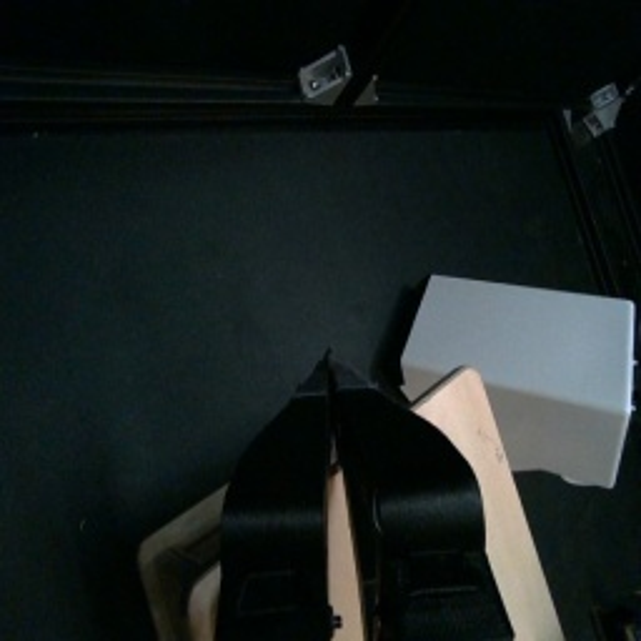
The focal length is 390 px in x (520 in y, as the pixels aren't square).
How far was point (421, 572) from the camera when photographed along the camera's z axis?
71 millimetres

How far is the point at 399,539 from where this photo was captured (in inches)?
2.80

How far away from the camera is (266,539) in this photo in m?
0.07

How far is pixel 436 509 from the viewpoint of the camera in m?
0.07

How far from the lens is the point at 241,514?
0.07m

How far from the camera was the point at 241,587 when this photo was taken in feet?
0.23

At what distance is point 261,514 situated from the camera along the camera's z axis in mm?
71

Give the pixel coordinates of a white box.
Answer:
(529,371)

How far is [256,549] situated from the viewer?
7.0 centimetres

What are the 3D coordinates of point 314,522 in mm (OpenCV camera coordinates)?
(-1, 27, 71)
